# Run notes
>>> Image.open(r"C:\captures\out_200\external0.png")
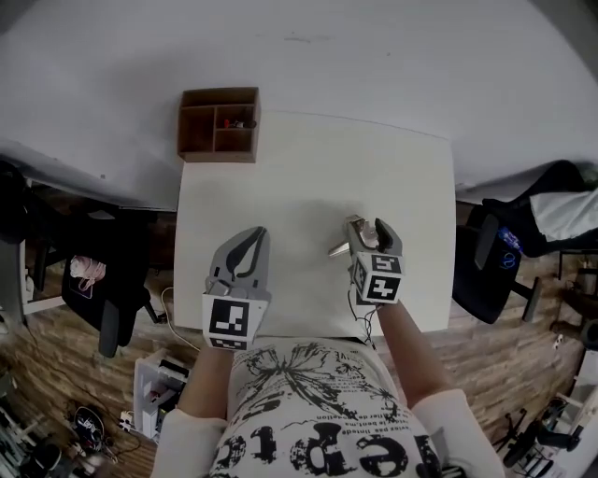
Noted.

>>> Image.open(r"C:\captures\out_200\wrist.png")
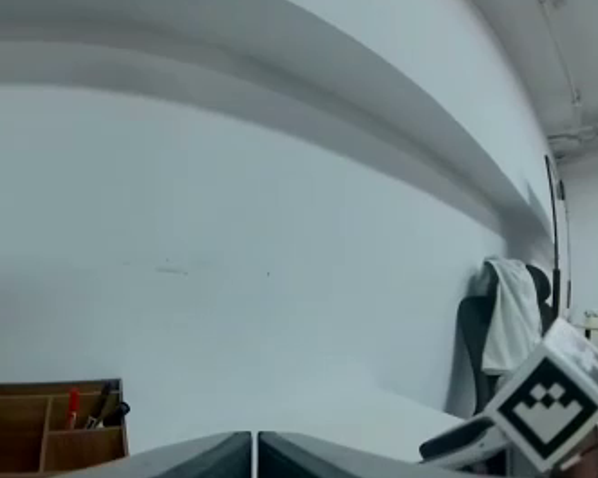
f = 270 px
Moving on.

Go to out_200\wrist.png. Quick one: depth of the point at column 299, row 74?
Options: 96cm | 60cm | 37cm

60cm

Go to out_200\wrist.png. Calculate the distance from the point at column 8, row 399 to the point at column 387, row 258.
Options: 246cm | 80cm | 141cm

80cm

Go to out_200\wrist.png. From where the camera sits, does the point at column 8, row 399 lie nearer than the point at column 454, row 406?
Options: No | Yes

Yes

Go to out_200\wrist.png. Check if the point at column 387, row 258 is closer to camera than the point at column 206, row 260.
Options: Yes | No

No

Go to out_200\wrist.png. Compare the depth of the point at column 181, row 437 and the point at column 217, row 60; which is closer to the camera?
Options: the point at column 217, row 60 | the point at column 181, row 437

the point at column 181, row 437

